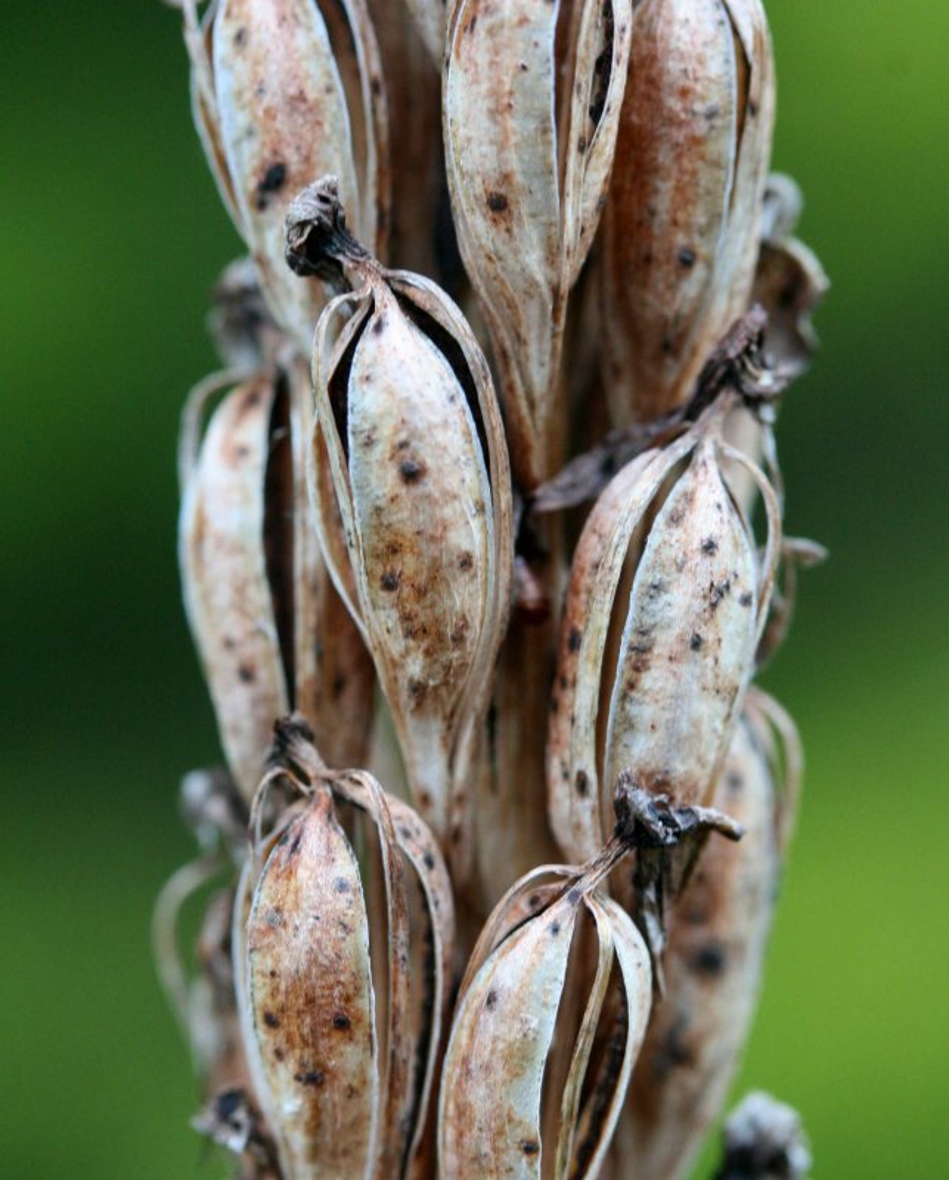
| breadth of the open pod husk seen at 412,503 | 0.6 cm |
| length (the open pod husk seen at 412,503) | 2.2 cm |
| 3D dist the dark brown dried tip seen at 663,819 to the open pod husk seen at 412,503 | 1.3 cm |
